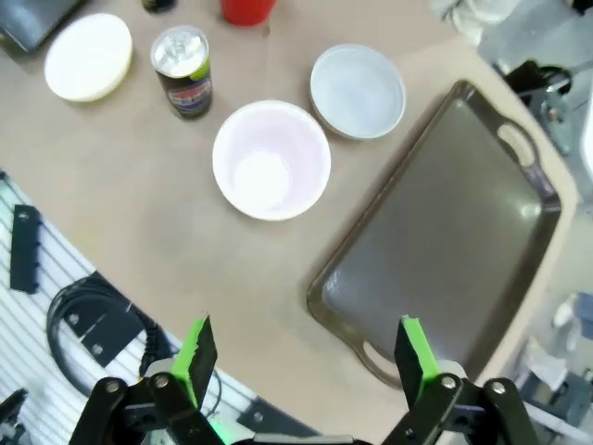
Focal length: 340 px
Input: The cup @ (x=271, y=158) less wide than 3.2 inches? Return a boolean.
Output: False
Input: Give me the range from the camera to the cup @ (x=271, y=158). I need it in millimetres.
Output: 380 millimetres.
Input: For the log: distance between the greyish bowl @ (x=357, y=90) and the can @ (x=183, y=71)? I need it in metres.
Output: 0.229 metres.
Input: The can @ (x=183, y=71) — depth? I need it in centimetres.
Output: 25.0 centimetres.
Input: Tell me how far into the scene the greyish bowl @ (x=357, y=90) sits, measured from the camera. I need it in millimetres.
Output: 398 millimetres.
